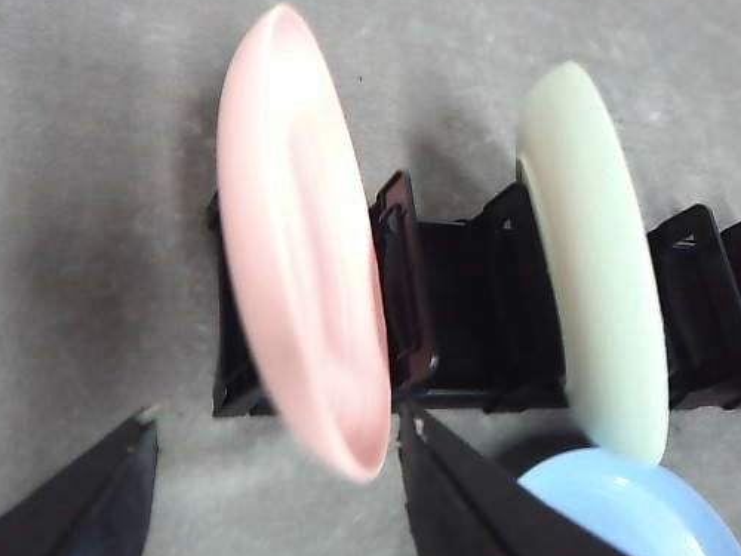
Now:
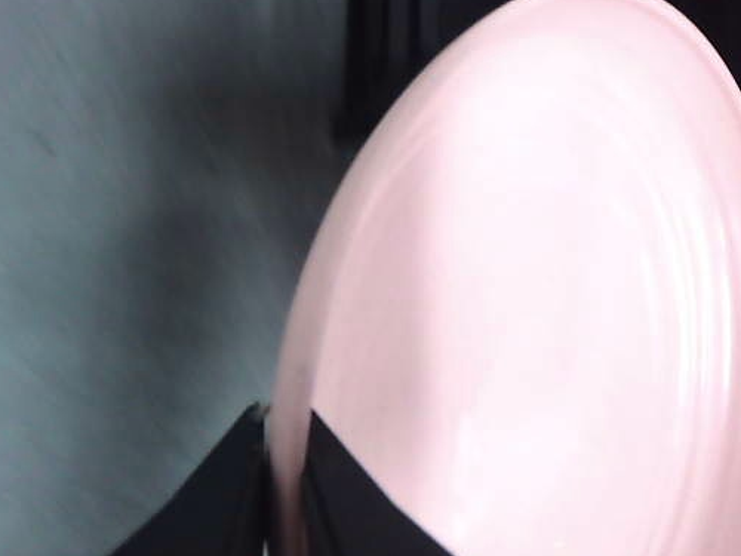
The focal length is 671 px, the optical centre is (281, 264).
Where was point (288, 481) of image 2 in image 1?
moved
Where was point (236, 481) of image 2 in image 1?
on the gripper
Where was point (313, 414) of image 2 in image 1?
on the gripper
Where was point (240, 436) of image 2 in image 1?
on the gripper
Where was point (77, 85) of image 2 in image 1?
out of view
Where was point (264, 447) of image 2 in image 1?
on the gripper
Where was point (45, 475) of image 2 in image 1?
out of view
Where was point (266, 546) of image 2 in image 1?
on the gripper
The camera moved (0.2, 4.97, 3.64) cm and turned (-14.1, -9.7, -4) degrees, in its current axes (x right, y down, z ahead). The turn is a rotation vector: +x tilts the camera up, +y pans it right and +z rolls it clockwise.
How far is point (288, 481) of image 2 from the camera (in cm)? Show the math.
Match in image 1: it moved, so can't triangulate
Depth ~ 10.3 cm
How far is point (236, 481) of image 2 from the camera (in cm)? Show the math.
Match in image 1: it moves with the camera, so can't triangulate
Depth ~ 9.4 cm
